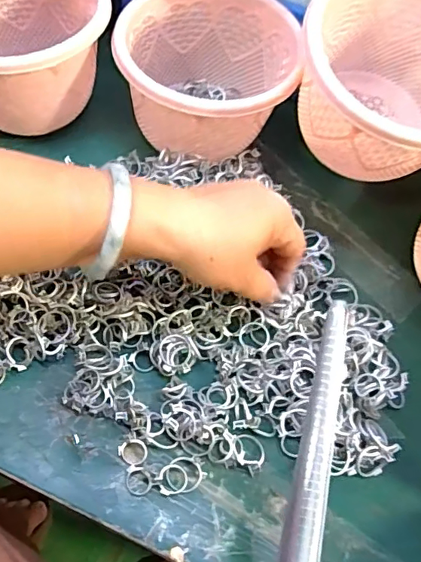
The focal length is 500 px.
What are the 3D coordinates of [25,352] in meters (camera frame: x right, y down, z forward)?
(-0.131, 0.051, 0.332)

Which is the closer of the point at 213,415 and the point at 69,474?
the point at 69,474

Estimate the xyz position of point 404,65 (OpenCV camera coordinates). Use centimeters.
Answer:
(15.2, -16.9, 46.9)

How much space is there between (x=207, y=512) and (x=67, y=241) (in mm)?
191

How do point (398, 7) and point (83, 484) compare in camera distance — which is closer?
point (83, 484)

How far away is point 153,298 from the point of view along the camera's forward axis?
0.377 meters

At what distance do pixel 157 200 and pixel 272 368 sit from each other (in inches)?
5.68

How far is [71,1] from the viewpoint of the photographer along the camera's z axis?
0.463 metres

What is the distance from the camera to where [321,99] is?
0.384m

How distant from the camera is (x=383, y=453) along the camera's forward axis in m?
0.340

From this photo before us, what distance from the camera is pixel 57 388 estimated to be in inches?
13.02

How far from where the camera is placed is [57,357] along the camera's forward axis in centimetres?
34.2

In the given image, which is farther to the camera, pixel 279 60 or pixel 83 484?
pixel 279 60

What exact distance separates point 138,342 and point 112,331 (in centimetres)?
2.2

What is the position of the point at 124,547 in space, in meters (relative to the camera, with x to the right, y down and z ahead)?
(-0.168, 0.523, 0.896)

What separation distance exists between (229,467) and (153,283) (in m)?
0.148

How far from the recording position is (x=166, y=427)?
324 millimetres

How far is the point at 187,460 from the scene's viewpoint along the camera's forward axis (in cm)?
31.8

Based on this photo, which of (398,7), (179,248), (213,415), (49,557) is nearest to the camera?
(179,248)

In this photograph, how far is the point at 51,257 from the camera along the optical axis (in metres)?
0.282

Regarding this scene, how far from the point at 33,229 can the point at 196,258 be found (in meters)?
0.097

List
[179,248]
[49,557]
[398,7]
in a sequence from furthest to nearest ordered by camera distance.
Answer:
[49,557] > [398,7] > [179,248]

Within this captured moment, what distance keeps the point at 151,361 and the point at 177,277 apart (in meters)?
0.072
